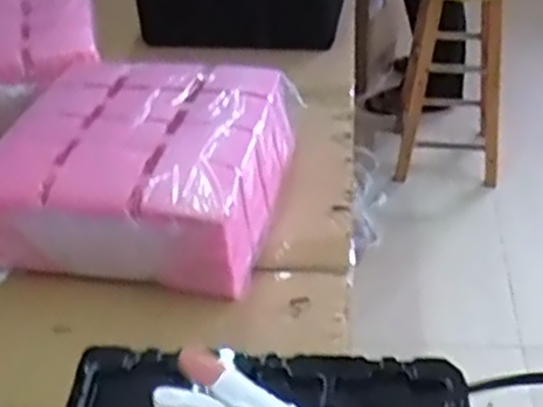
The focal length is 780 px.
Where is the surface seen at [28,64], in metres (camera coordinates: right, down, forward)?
(-0.335, -0.192, 1.080)

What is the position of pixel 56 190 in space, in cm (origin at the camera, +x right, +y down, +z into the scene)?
(-22.4, -1.3, 81.7)

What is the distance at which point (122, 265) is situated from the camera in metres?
0.861

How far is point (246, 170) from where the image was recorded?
34.26 inches

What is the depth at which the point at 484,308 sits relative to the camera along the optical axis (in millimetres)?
1822

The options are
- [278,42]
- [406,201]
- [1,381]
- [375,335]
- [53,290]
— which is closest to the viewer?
[1,381]

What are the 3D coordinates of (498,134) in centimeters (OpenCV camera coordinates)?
(59.0, -17.9, 202.3)

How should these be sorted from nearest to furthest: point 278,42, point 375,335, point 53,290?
point 53,290, point 278,42, point 375,335

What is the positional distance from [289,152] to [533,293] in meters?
1.040

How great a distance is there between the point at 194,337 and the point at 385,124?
1.612 m

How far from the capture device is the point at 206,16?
1327mm

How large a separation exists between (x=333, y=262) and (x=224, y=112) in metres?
0.216

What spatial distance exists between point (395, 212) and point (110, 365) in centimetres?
141.8

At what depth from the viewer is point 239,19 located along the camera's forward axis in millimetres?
1312

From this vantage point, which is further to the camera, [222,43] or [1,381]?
[222,43]

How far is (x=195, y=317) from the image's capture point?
84.5cm

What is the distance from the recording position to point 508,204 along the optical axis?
201.6 cm

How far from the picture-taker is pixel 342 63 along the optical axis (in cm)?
130.5

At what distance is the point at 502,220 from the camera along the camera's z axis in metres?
1.990

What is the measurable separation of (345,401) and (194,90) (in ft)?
1.541

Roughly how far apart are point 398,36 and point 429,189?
60.1 cm

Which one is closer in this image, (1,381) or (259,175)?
(1,381)

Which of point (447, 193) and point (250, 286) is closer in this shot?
point (250, 286)
